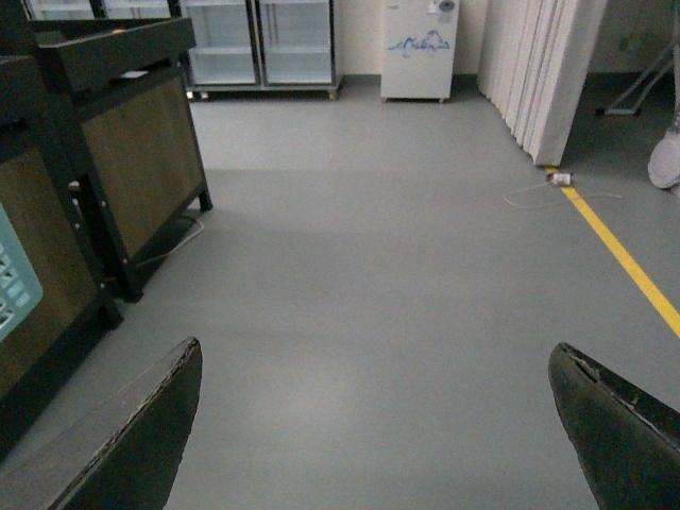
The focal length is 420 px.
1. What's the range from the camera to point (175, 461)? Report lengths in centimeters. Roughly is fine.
9cm
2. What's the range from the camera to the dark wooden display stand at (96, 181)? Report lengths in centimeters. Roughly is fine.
108cm
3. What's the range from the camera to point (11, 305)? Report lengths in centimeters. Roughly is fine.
73cm
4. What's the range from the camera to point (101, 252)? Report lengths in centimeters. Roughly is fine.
116cm
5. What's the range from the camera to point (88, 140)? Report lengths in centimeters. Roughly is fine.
107cm
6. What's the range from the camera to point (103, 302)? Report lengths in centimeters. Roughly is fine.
114cm
